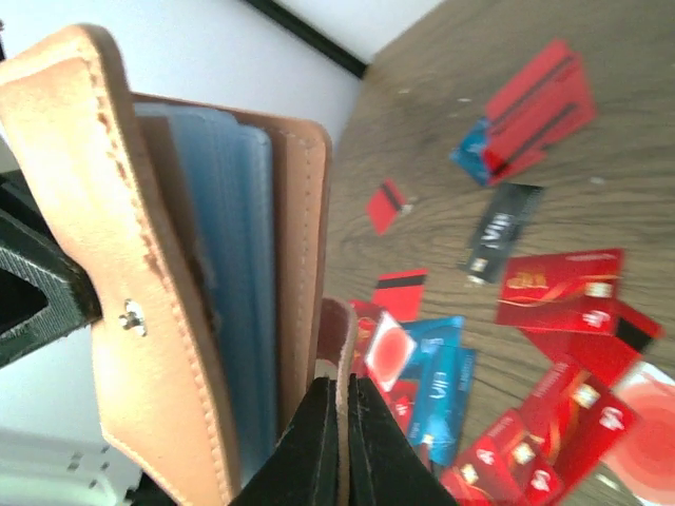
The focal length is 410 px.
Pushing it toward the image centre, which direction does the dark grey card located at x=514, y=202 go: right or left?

Left.

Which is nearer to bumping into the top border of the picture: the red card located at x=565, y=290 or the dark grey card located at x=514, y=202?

The dark grey card.

